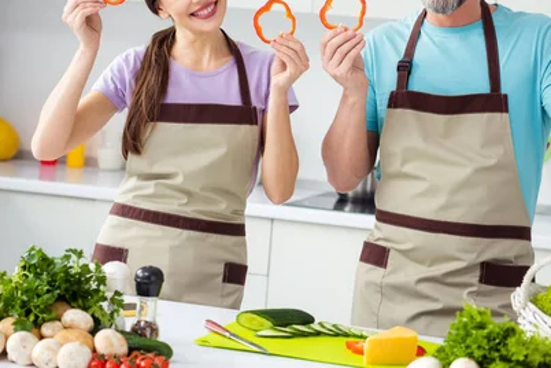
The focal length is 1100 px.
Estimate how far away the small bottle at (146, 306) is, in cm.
182.4
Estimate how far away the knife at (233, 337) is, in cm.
192.2
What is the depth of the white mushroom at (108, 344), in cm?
167.8
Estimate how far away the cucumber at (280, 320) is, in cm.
197.2
